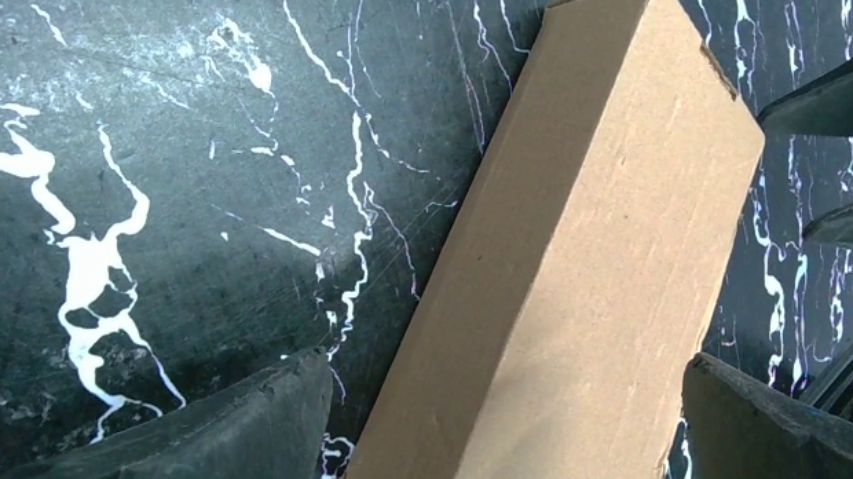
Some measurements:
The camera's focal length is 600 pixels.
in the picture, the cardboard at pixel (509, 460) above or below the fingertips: below
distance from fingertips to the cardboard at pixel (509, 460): 1.3 inches
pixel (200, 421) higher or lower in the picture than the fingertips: lower
